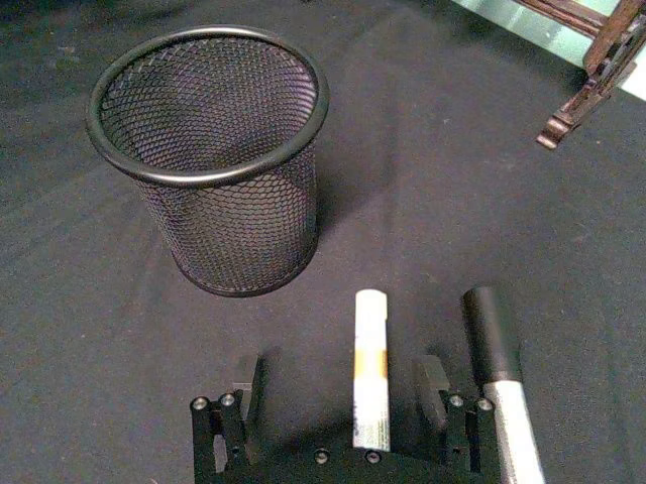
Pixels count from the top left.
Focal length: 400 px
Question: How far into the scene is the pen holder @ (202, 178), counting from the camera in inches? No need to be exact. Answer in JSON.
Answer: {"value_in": 5}

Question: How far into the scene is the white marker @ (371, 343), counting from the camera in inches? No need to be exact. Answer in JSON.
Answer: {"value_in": 7}

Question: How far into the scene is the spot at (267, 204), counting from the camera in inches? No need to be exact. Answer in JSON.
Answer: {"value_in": 6}

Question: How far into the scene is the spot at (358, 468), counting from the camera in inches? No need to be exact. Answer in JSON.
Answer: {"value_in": 4}

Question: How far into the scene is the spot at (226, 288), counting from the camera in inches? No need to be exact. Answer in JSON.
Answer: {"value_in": 8}

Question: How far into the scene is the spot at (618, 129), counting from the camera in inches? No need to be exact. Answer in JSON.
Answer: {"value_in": 11}

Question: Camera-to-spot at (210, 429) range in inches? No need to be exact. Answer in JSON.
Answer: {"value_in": 5}

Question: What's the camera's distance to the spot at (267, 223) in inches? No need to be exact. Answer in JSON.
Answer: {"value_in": 6}

